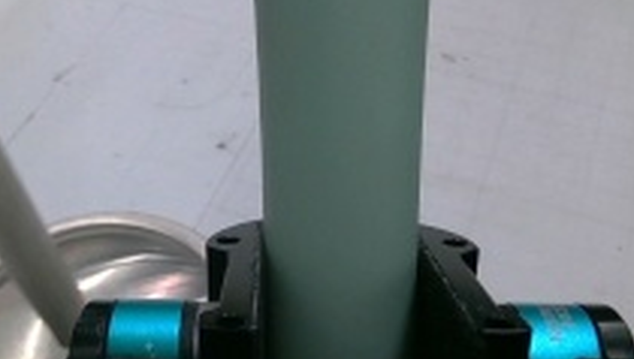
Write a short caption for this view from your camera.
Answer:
Green cylinder between black gripper parts
does the spot at (x=342, y=158) exceed 0.22m in distance from the camera
True or false?
Answer:
false
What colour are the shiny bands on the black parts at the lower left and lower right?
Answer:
The shiny bands are bright turquoise blue.
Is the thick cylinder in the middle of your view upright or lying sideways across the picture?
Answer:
It appears upright, running from the top of the view to the bottom.
The spot at (x=4, y=312) — depth?
Answer:
roughly 0.289m
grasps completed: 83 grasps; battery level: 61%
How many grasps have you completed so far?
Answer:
I have completed 83 grasps so far.
What's the camera's distance to the spot at (x=384, y=152)?
Answer:
roughly 0.090m
I want to know how far the spot at (x=557, y=10) is from the camera.
Answer:
roughly 0.433m
